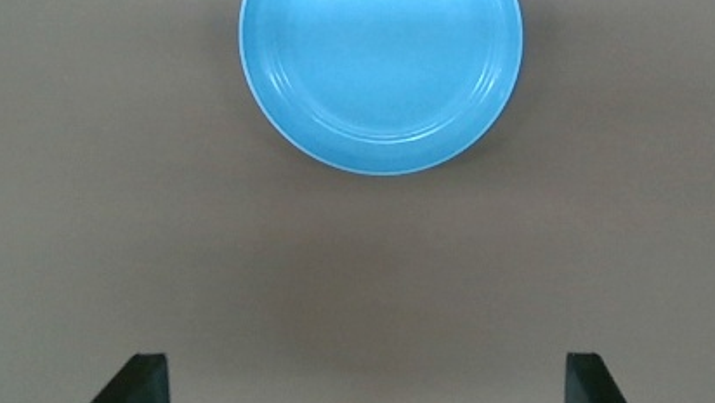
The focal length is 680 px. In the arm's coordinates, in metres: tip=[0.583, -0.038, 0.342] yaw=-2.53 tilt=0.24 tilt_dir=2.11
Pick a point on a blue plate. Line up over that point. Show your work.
Blue plate: pixel (380, 19)
Going straight down, the gripper lands at: (403, 45)
Gap right in the picture ≈ -0.016 m
Gap up in the picture ≈ 0.019 m
Picture right, in the arm's axes = (cos(yaw), sin(yaw)) = (cos(-2.53), sin(-2.53)) = (-0.819, -0.574)
Picture up, in the arm's axes = (-sin(yaw), cos(yaw)) = (0.574, -0.819)
Move = gap right · picture right + gap up · picture up = -0.016 · (-0.819, -0.574) + 0.019 · (0.574, -0.819) = (0.024, -0.006) m
Goal = tip + move = (0.583, -0.038) + (0.024, -0.006) = (0.607, -0.044) m
Length of the move = √(0.024² + (-0.006)²) = 0.025 m
Lined up already (within 0.02 m)? 0.025 ≥ 0.02, so no
